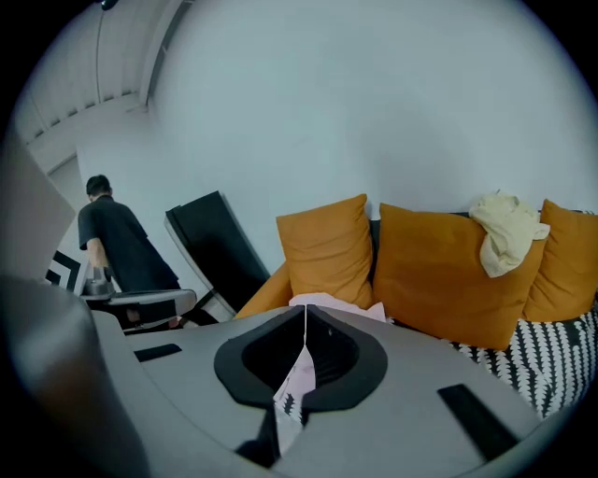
The surface at [388, 292] — depth? Round it.
40cm
Find the real distance, not the image one, between the surface at [348, 181] and the surface at [252, 260]. Round it.
99cm
Could you figure out which of the surface at [437, 252] and the surface at [305, 200] is farther away?
the surface at [305, 200]
In this picture, how far from the camera is the surface at [274, 201]? Round it.
73cm
I'd like to know which is nearer the camera: the surface at [289, 136] or the surface at [252, 260].
the surface at [289, 136]
Find the real distance, not the image one, between the surface at [437, 252] and the surface at [274, 201]. Round it.
72cm
